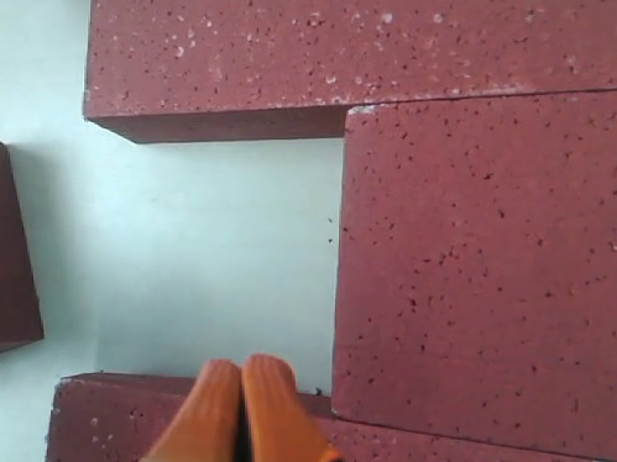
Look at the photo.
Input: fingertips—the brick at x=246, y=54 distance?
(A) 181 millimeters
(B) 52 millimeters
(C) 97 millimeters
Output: A
